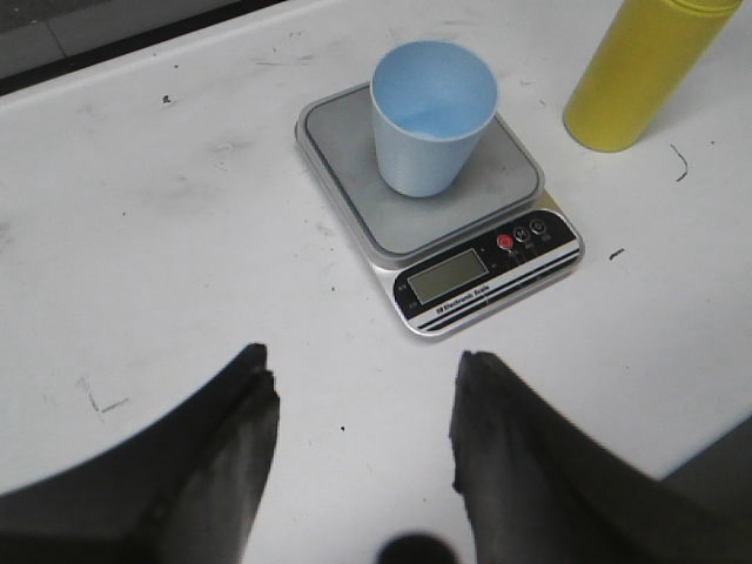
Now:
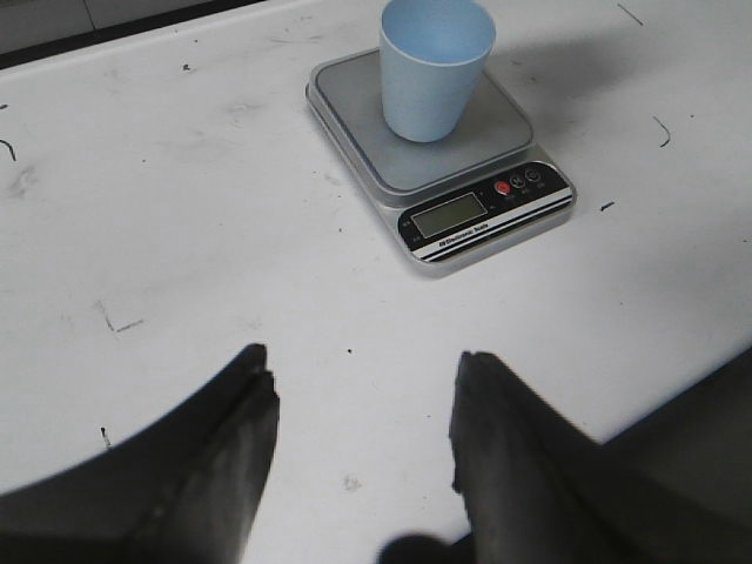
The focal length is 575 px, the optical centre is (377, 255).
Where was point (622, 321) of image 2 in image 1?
[628, 389]
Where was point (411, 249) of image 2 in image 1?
[407, 317]
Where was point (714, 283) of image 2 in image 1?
[728, 343]
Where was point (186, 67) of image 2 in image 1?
[166, 99]
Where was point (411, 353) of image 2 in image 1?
[407, 431]
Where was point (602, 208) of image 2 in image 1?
[611, 256]
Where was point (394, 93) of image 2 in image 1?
[387, 153]
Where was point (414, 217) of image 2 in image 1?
[410, 280]
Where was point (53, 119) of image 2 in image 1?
[27, 166]
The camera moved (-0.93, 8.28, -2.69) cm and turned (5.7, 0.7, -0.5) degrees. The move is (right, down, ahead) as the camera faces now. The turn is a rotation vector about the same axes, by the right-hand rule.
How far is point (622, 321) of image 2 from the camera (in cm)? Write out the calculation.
In image 1: (628, 389)
Lens distortion: small
Corrected for the turn = (628, 389) rotated by (-5.7, -0.7, 0.5) degrees = (625, 452)
Parallax in y = 452 - 321 = 131 px
Pixels from centre = 452 - 255 = 197 px
Depth = (focal length · move down - pixels from centre · move ahead) / parallax = (575 · 8.28 - 197 · (-2.69)) / 131 = (4761 - (-529.93)) / 131 = 5290.93 / 131 = 40.4 cm
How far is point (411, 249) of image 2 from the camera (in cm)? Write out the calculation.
In image 1: (407, 317)
Lens distortion: small
Corrected for the turn = (407, 317) rotated by (-5.7, -0.7, 0.5) degrees = (400, 376)
Parallax in y = 376 - 249 = 127 px
Pixels from centre = 376 - 255 = 121 px
Depth = (focal length · move down - pixels from centre · move ahead) / parallax = (575 · 8.28 - 121 · (-2.69)) / 127 = (4761 - (-325.49)) / 127 = 5086.49 / 127 = 40.1 cm
